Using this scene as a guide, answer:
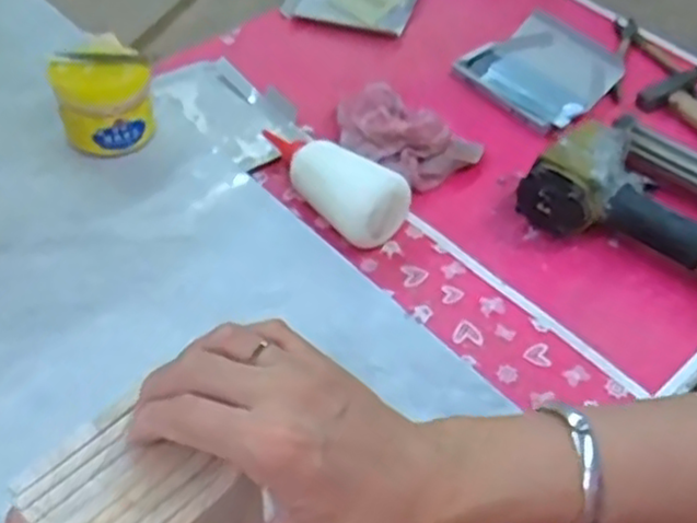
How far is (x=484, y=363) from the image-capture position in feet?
1.836

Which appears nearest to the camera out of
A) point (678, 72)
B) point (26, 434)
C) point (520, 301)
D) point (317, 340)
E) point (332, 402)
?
point (332, 402)

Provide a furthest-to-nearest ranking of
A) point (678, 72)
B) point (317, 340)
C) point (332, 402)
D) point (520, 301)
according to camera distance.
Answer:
point (678, 72)
point (520, 301)
point (317, 340)
point (332, 402)

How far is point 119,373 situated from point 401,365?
0.190m

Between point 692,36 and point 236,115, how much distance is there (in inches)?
27.96

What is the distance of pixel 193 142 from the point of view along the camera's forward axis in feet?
2.242

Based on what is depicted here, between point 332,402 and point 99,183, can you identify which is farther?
point 99,183

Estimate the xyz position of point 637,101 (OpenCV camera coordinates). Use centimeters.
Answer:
(29.2, -16.2, 78.8)

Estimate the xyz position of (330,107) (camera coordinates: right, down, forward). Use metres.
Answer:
(-0.017, -0.150, 0.750)

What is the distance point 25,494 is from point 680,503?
11.51 inches

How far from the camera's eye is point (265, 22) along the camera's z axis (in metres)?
0.838

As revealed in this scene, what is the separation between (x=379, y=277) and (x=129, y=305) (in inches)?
7.53

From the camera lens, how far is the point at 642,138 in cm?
69.9

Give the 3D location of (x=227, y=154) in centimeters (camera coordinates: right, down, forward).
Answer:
(-11.1, -9.7, 69.8)

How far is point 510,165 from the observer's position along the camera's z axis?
70.8cm

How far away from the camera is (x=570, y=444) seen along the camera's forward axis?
0.343 m

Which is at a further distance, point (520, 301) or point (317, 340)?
point (520, 301)

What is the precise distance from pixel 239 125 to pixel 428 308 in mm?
263

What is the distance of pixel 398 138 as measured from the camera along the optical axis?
0.672 m

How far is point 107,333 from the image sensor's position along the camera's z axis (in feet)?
1.742

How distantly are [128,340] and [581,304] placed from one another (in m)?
0.348

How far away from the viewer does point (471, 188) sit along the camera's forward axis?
690mm

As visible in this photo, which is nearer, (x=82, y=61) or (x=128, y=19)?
(x=82, y=61)
